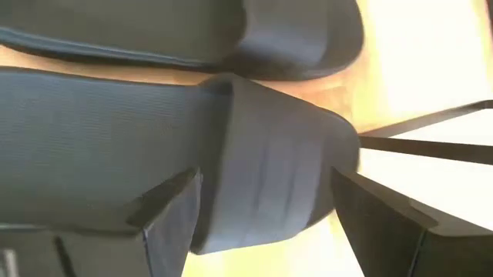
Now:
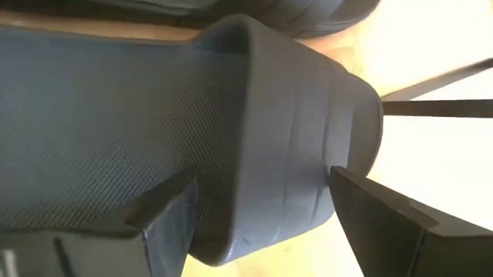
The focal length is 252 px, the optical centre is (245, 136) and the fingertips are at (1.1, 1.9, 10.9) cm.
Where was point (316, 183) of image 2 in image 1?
[286, 197]
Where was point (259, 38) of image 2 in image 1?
[239, 92]
